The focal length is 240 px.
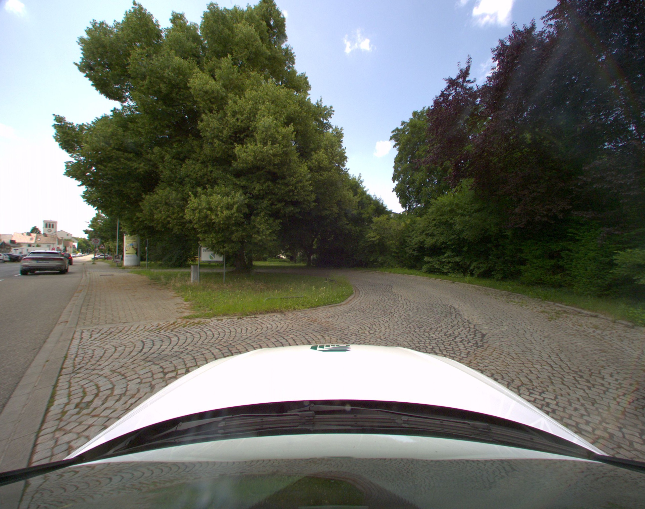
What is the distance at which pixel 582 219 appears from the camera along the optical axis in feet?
25.6

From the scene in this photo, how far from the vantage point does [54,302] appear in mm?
6882

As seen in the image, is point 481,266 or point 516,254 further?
point 481,266

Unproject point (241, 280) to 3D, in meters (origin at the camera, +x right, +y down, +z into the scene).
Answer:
(-3.97, 1.25, 11.29)

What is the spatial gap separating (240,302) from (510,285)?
11153mm

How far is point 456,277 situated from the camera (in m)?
13.7

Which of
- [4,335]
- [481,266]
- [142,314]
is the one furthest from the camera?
[481,266]

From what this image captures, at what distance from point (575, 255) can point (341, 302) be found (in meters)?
8.12

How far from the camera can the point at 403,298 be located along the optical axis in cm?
846

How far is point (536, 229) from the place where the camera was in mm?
9570

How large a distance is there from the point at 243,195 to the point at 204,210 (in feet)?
5.96

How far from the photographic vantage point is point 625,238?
6.89 metres

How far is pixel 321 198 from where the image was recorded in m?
12.7

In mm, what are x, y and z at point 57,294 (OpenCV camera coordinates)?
(-9364, 1406, 8388)

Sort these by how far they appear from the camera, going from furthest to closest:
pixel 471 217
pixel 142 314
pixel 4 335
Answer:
pixel 471 217, pixel 142 314, pixel 4 335

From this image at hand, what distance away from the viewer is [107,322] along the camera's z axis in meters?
5.08

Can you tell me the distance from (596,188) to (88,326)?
1309 cm

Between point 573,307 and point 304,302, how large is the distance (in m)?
8.14

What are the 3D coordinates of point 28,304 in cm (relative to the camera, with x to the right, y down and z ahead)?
(-828, 140, 669)

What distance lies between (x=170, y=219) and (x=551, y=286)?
15645mm

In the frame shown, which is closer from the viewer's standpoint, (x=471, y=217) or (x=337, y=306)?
(x=337, y=306)

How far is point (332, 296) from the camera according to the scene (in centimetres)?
815

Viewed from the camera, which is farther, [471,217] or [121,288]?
[471,217]
